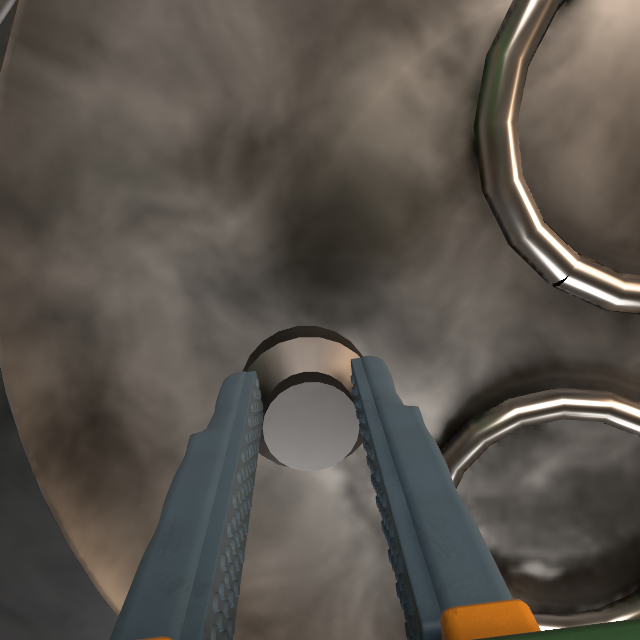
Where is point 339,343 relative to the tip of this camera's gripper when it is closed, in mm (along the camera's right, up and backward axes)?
(12, 14, -9)

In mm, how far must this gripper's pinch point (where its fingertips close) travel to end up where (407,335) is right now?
72

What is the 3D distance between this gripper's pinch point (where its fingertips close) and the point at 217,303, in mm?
74

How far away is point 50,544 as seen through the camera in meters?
0.281

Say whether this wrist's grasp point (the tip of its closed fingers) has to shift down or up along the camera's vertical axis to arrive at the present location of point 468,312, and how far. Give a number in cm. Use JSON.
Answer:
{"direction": "up", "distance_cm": 2.6}

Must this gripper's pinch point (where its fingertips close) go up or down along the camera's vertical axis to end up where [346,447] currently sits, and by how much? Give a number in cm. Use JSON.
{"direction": "down", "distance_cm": 2.0}

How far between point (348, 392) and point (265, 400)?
0.094ft

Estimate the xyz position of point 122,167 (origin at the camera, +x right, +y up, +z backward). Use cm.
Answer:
(-7.8, 6.0, -19.5)

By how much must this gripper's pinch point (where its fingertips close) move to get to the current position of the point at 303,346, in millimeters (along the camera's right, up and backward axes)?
(-1, 13, -6)

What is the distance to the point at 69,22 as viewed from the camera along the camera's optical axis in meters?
0.171

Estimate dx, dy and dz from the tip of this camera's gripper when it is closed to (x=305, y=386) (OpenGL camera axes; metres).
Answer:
(0.000, 0.001, 0.008)

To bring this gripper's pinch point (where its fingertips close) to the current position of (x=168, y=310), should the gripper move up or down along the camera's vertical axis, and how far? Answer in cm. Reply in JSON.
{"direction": "up", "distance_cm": 2.7}

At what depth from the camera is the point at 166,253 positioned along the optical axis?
0.209 meters

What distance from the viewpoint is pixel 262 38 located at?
187 millimetres

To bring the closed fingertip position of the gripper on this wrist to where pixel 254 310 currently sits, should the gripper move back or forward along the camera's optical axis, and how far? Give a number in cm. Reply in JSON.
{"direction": "forward", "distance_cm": 5.8}

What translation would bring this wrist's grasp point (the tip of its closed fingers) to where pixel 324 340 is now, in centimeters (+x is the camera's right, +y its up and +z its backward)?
(0.6, 1.5, -0.7)

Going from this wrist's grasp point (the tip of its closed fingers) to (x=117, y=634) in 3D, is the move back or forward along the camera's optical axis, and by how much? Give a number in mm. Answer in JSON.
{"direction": "back", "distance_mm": 94}

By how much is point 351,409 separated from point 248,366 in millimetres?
41

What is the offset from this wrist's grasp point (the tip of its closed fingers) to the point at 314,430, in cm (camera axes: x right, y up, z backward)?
(0.3, -1.4, 0.4)

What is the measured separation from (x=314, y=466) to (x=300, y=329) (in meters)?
0.049
